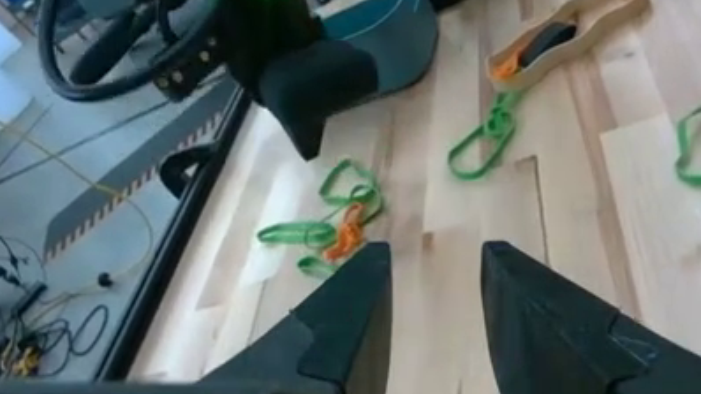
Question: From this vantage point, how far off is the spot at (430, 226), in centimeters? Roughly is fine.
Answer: 41 centimeters

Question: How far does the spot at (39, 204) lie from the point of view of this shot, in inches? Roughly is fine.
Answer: 151 inches

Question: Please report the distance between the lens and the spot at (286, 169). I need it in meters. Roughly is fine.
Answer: 0.57 meters

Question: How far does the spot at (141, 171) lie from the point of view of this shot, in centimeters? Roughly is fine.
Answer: 325 centimeters

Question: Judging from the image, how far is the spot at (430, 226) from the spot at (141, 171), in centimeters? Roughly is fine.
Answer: 310 centimeters

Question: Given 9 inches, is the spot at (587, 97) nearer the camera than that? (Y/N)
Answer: N

